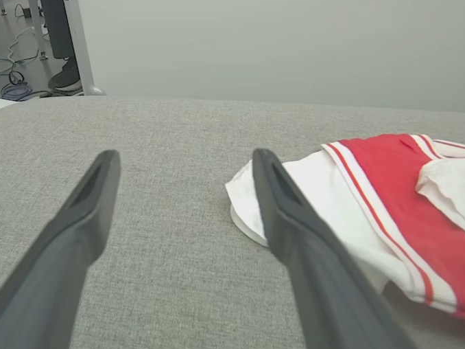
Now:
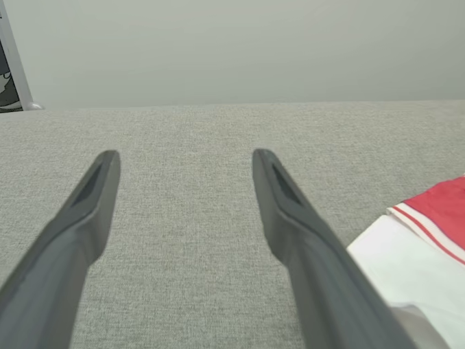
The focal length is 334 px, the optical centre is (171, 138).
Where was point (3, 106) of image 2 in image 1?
[61, 87]
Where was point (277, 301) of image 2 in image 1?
hidden
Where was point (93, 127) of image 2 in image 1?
[168, 119]
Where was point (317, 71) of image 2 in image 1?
[403, 74]
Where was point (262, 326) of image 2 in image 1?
out of view
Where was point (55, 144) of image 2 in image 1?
[130, 134]
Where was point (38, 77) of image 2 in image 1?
[102, 61]
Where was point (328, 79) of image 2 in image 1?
[415, 83]
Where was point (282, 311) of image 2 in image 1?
out of view
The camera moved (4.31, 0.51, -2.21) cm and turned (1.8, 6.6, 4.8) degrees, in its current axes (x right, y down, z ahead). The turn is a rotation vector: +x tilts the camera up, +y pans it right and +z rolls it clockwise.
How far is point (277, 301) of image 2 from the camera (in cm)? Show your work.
In image 1: hidden, so can't triangulate
Estimated depth ≈ 19.3 cm
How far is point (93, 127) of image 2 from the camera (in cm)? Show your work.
In image 1: (168, 119)
Lens distortion: small
Without the rotation = (168, 119) rotated by (-1.8, -6.6, -4.8) degrees = (128, 131)
Disparity in x = 128 - 93 = 35 px
Pixels from centre = 128 - 171 = -43 px
Depth = (focal length × move right - pixels from centre × move ahead) / disparity = (334 × 4.31 - (-43) × (-2.21)) / 35 = (1439.54 - 95.03) / 35 = 1344.51 / 35 = 38.4 cm
